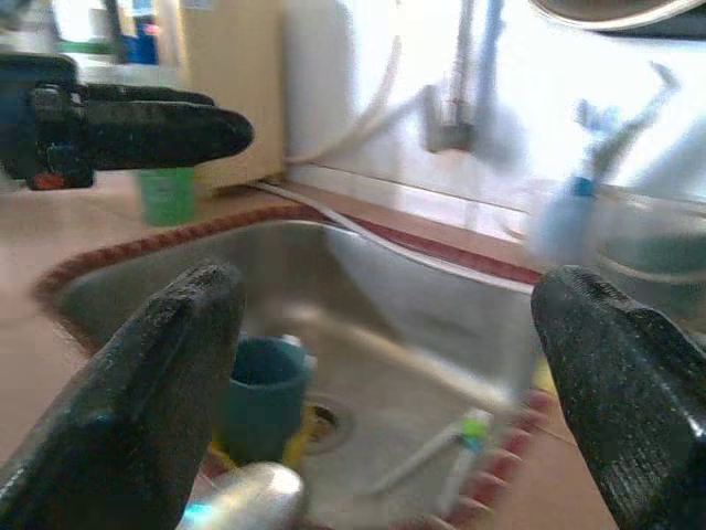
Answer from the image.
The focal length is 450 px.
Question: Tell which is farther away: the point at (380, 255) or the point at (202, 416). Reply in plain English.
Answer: The point at (380, 255) is the farther one.

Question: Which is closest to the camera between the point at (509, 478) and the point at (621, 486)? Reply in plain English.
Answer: The point at (621, 486) is in front.

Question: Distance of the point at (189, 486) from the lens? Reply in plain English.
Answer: Looks like 7 cm.

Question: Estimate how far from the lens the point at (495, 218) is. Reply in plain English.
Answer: I'd estimate 50 cm.

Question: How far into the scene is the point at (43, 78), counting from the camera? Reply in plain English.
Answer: Its depth is about 18 cm.

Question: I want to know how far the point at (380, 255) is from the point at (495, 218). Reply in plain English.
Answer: They're about 14 cm apart.

